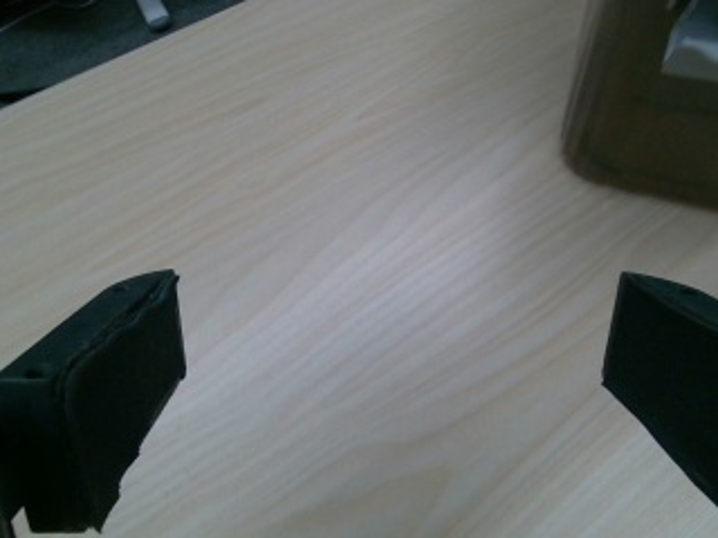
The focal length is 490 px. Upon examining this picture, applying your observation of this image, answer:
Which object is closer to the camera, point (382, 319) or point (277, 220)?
point (382, 319)

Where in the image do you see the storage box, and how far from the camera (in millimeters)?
[703,124], 216 millimeters

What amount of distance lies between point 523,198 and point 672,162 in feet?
0.230

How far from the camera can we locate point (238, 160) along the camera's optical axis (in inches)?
11.55

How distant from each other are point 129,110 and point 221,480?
0.833 feet

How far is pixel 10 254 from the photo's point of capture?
26.9 centimetres

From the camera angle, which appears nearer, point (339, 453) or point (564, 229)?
point (339, 453)

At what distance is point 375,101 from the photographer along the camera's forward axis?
1.021 ft

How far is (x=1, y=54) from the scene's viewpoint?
146.9 centimetres

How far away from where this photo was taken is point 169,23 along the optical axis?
58.07 inches

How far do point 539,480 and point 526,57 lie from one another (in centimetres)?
26.2

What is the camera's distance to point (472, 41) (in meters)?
0.334

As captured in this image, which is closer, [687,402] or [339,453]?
[687,402]

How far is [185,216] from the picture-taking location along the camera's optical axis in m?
0.274

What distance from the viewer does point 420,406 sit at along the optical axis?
0.690 feet

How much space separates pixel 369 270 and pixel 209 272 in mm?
84

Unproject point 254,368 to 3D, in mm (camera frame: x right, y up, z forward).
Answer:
(-49, -46, 225)

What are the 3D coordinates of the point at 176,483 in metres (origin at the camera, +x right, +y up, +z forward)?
(-0.077, -0.090, 0.201)
